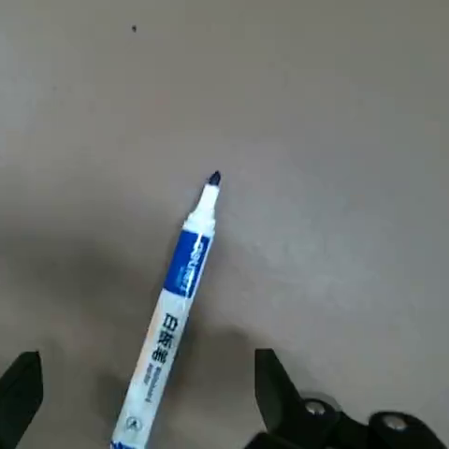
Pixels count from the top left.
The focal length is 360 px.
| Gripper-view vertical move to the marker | Up |
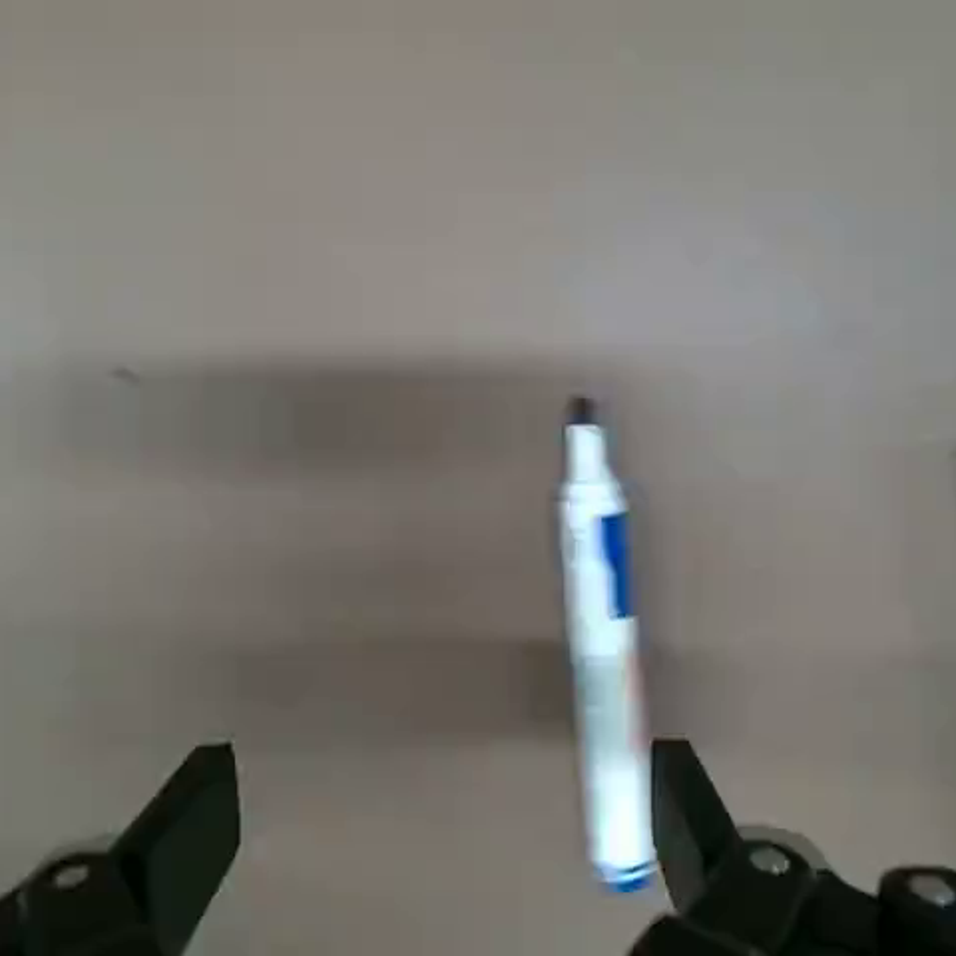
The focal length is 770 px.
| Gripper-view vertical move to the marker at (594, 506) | Up |
